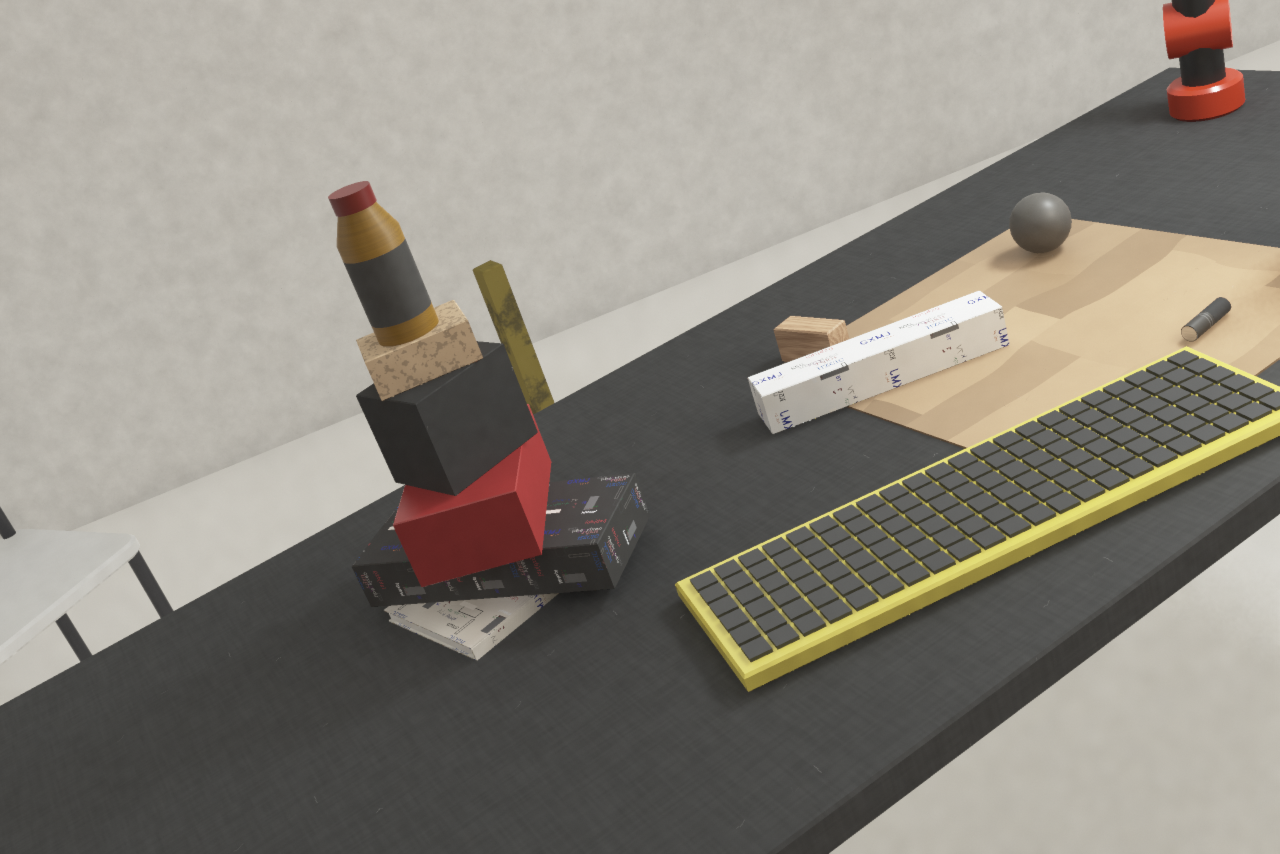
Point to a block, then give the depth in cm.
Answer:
[808, 336], 117.6 cm

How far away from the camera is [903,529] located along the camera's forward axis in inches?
35.29

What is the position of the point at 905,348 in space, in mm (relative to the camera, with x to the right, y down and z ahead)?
(221, -65, 1094)

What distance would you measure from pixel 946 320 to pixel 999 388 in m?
0.083

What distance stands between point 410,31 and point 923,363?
283.3cm

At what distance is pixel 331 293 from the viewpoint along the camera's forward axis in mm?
3800

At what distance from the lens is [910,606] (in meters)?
0.836

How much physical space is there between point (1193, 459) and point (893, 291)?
45.9 cm

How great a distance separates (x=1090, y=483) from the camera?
87.5cm

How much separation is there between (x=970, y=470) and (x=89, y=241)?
10.495 ft

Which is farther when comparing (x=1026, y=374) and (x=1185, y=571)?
(x=1026, y=374)

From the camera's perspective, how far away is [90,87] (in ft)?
11.254

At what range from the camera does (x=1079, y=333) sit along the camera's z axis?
43.06 inches

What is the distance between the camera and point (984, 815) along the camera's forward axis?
1.885 metres

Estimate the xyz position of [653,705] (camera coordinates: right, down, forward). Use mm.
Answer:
(9, 179, 843)

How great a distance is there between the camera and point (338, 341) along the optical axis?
3858 millimetres

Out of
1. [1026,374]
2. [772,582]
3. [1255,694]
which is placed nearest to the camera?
[772,582]

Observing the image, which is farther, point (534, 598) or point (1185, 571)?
point (534, 598)
